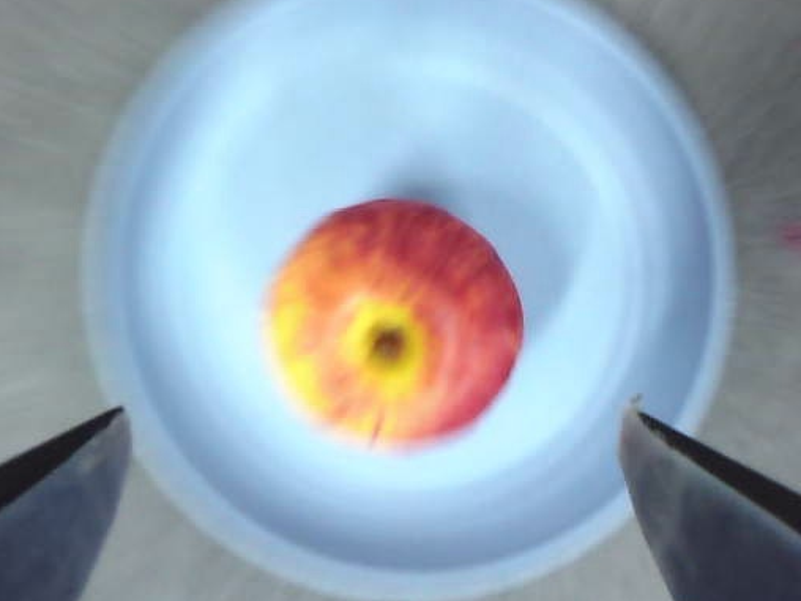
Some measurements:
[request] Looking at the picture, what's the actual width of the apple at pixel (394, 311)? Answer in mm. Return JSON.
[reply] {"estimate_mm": 66}
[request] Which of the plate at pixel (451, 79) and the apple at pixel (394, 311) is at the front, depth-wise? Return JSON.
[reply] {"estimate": "apple"}
